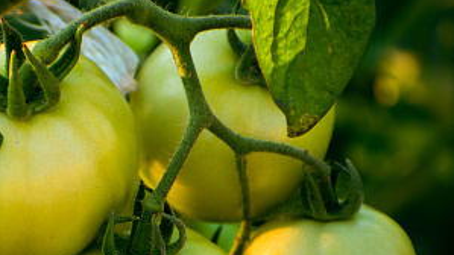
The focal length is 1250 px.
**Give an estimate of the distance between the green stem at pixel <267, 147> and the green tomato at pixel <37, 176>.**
77 mm

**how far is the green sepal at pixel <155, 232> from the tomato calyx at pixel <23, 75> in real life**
59 mm

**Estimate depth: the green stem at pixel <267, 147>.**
386 mm

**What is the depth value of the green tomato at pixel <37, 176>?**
354 mm

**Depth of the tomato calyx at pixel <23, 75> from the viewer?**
358 mm

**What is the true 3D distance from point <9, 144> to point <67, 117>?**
20 mm

